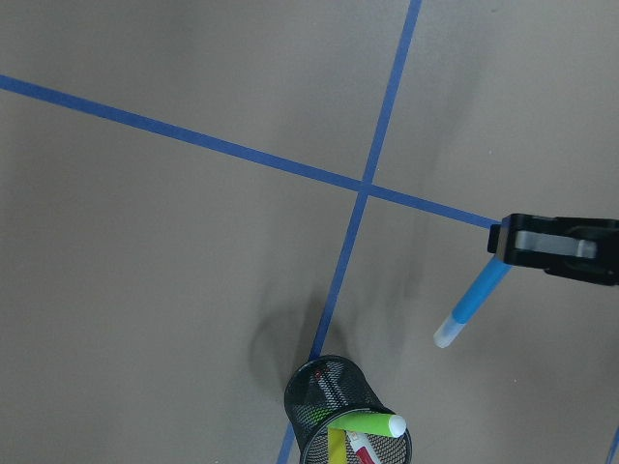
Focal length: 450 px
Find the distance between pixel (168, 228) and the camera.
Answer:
Around 14.9 inches.
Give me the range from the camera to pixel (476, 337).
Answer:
Around 18.2 inches.
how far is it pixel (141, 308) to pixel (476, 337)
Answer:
Around 12.9 inches.
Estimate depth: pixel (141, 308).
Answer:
Around 15.1 inches.
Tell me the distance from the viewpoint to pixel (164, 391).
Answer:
Around 15.8 inches.
